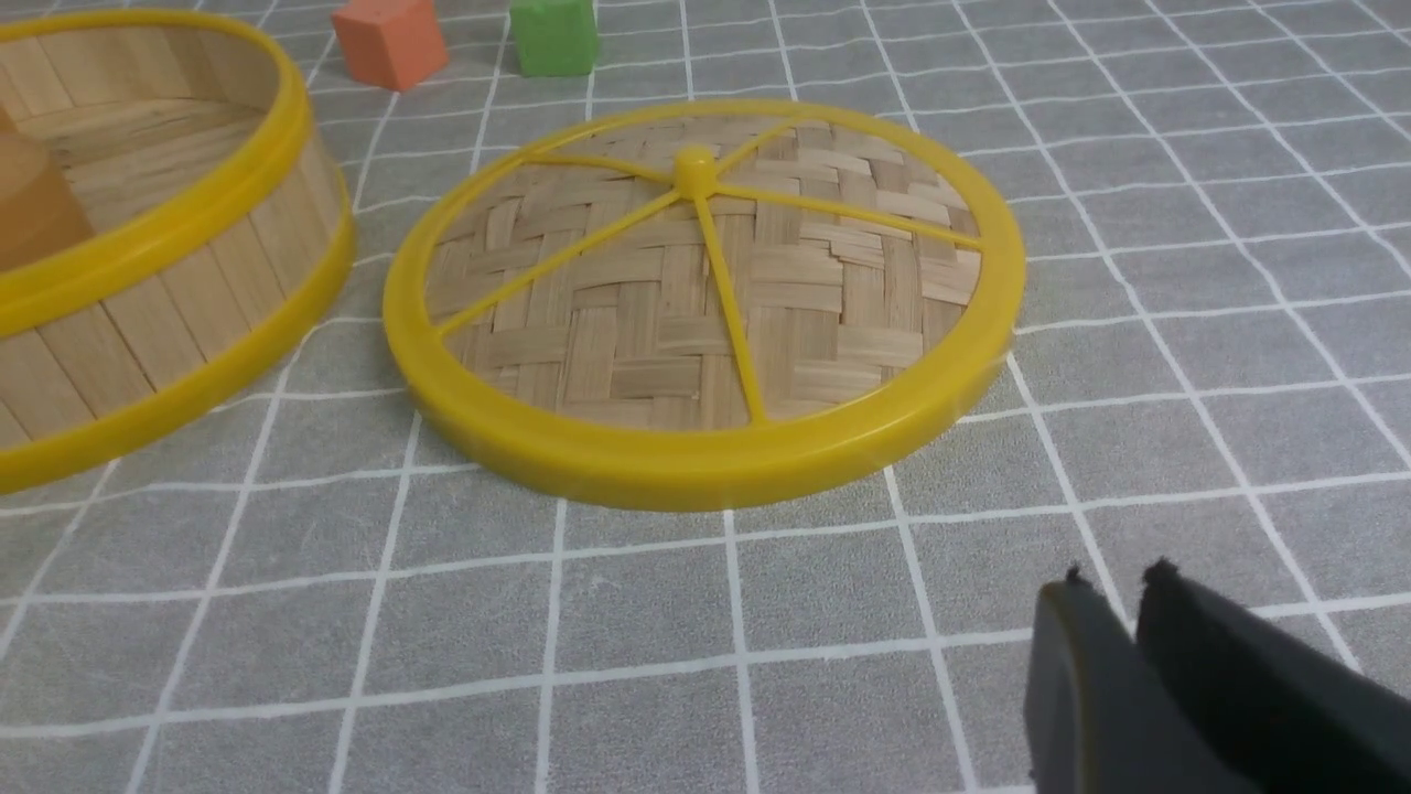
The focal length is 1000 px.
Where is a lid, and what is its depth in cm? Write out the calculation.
Location: (706, 298)
Edge pixels: (388, 339), (1024, 272)
Apparent size = √((1024 − 388)² + (339 − 272)²) = 640 px
True size ≈ 21.2 cm
Depth = focal length × true size / apparent size = 1000 × 21.2 / 640 = 33.1 cm
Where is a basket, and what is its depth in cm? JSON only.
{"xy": [167, 321], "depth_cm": 31.5}
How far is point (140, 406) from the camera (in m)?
0.321
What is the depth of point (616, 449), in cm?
28.4
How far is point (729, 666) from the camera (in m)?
0.251
